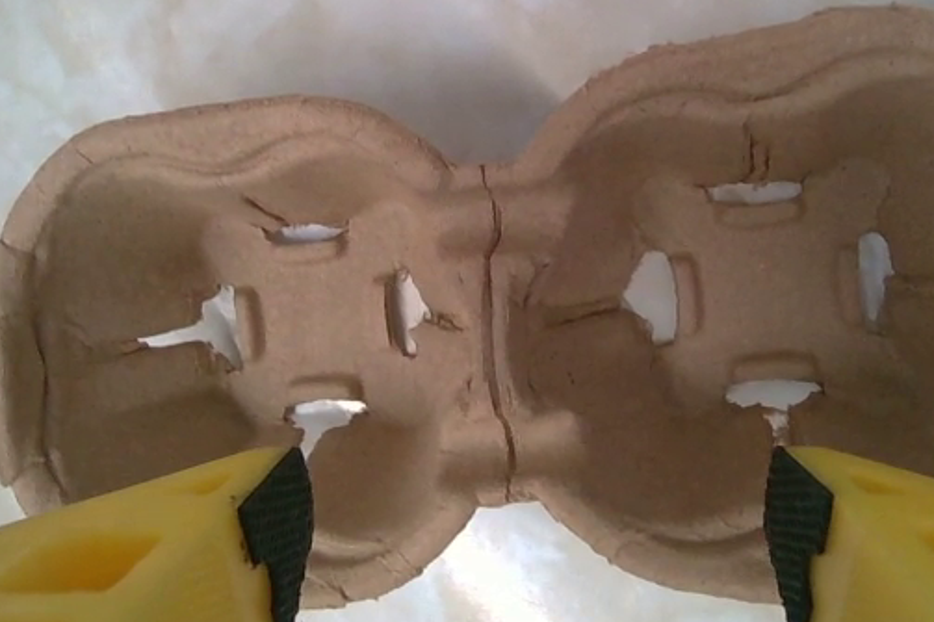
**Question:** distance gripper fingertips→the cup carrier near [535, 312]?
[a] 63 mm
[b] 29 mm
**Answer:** a

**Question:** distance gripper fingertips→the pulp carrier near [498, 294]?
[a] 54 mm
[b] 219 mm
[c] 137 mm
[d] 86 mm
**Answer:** a

